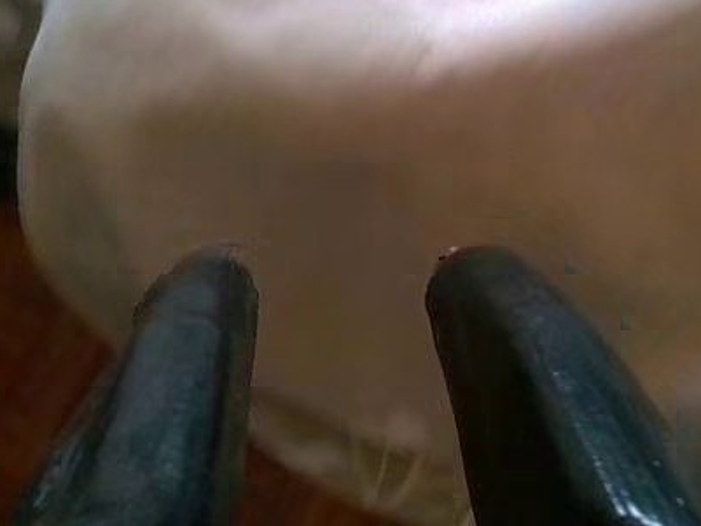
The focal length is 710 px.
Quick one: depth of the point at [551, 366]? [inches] That's 2.6 inches.
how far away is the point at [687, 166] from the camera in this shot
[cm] Looks like 11.2 centimeters.
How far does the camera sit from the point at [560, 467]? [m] The point at [560, 467] sits about 0.063 meters away.
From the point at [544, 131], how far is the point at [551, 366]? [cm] About 5.7 centimeters, straight-line.
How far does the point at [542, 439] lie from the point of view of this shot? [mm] Looks like 65 millimeters.
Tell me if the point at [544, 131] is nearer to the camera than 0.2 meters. Yes.
